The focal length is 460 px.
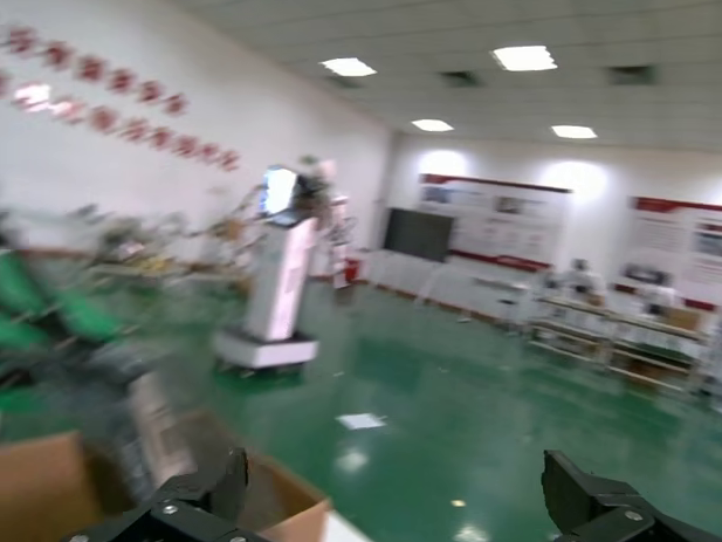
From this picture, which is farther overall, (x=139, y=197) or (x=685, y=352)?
(x=139, y=197)

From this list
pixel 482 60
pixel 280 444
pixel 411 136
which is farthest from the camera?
pixel 411 136

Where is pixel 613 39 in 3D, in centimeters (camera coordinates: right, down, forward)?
(260.0, -238.5, 462.3)

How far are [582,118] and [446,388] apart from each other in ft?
16.127

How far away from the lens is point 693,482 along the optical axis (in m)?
3.141

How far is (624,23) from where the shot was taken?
171.68 inches

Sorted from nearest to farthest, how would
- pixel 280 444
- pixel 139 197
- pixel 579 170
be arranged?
pixel 280 444
pixel 139 197
pixel 579 170

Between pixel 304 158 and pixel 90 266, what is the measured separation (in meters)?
4.220

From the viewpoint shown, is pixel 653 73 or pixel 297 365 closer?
pixel 297 365

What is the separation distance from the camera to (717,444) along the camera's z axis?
4189mm

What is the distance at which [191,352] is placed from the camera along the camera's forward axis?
3.516 m

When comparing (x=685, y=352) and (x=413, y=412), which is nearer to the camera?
(x=413, y=412)

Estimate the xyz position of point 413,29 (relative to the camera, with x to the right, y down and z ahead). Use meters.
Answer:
(0.641, -2.936, 5.540)

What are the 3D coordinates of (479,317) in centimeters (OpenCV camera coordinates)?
(210.2, 83.4, 812.9)

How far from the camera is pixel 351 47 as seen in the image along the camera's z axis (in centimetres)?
646.2

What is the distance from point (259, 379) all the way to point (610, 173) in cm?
660.5

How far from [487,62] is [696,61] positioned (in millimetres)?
2253

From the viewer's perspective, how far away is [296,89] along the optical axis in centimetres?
825.1

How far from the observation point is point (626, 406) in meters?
4.807

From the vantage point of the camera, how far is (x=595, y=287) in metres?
6.798

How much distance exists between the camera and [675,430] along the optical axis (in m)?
4.326

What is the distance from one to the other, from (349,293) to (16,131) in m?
5.271

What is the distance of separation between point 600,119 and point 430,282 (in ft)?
13.033
